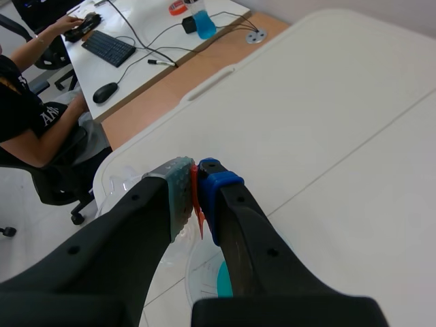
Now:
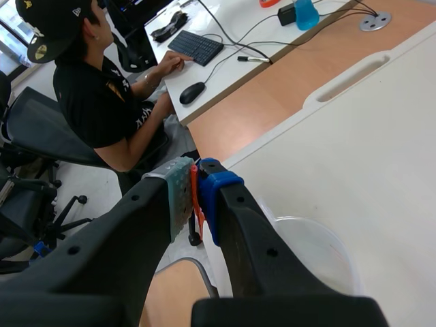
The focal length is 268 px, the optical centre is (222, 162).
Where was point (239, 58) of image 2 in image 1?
[149, 61]
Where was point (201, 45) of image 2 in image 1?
[115, 47]
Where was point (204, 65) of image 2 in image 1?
[117, 66]
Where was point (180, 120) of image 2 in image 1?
[94, 117]
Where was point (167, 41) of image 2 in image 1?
[81, 40]
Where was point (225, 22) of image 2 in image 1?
[138, 26]
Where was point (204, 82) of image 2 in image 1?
[117, 83]
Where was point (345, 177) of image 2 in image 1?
[198, 153]
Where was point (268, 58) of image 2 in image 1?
[174, 63]
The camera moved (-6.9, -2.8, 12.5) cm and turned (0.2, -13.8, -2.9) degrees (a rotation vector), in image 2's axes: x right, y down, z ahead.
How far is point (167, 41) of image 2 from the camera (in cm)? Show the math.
Same point in image 1: (81, 40)
Lens distortion: small
Without the rotation = (81, 40) rotated by (-0.2, 13.8, 2.9) degrees = (161, 47)
Disparity in x = 161 - 167 = -6 px, too small to triangulate
Depth ≈ 134.9 cm
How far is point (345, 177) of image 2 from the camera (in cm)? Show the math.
Same point in image 1: (198, 153)
Lens distortion: small
Without the rotation = (198, 153) rotated by (-0.2, 13.8, 2.9) degrees = (263, 154)
Disparity in x = 263 - 345 = -82 px
Pixels from centre = 263 - 222 = 41 px
Depth = (focal length * move right - pixels from centre * move ahead) / disparity = (268 * (-6.9) - 41 * 12.5) / (-82) = (-1849.2 - 512.5) / (-82) = -2361.7 / (-82) = 28.8 cm
